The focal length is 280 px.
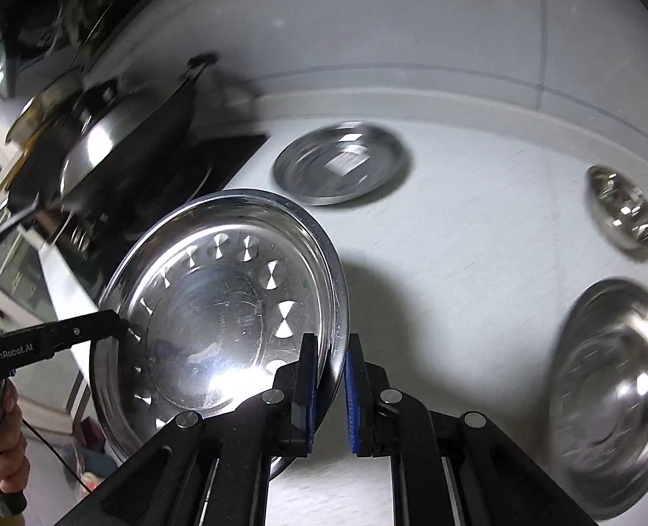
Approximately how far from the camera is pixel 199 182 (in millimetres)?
400

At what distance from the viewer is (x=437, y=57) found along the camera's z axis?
28.5 centimetres

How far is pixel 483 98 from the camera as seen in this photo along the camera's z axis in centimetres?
29.9

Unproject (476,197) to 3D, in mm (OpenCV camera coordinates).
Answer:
(164, -72, 260)

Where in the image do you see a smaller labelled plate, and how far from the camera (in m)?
(341, 162), 0.345 m

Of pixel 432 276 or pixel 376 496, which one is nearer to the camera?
pixel 376 496

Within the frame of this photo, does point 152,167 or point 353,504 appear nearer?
point 353,504

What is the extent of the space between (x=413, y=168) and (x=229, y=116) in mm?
453

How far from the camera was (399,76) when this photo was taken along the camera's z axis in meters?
0.34

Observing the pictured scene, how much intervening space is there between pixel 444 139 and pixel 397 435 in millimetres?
376

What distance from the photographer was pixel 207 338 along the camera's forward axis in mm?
162

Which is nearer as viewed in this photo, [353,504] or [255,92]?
[353,504]

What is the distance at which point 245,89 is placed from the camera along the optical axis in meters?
0.47

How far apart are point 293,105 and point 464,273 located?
427 millimetres

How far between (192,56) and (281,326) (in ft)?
2.02

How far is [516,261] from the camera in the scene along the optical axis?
0.682 feet

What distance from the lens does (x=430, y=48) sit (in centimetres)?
27.9

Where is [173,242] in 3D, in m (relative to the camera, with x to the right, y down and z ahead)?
(-0.119, -0.017, 0.196)
